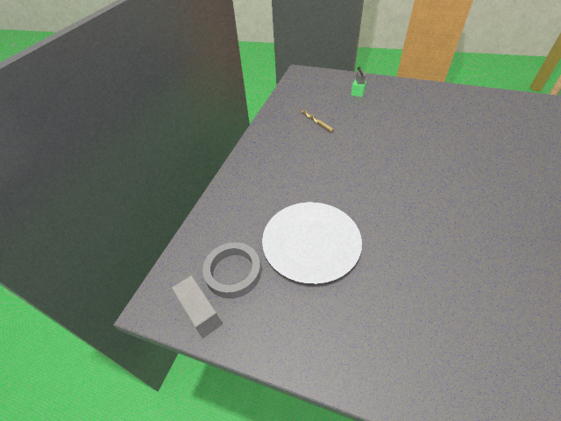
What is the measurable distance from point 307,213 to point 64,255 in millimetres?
502

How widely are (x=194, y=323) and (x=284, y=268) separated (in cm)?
18.0

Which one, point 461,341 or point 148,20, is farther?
point 148,20

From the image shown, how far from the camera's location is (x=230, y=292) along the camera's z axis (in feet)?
1.811

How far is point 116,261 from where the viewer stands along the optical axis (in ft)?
2.654

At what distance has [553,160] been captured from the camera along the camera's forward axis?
761 mm

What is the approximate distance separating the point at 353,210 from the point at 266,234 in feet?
0.634

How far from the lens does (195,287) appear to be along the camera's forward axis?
53.2cm

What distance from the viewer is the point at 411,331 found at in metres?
0.519

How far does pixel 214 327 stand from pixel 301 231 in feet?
0.799

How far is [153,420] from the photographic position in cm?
110.9

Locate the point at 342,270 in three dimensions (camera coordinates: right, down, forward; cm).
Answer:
(11.0, 10.7, 58.0)

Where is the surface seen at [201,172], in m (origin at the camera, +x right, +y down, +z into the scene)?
(-0.270, -0.130, 1.107)

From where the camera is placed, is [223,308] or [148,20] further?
[148,20]

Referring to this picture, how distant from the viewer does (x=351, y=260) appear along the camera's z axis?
592 millimetres

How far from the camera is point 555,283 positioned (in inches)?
22.07

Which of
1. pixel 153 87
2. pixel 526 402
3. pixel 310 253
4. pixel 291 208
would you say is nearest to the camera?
pixel 526 402
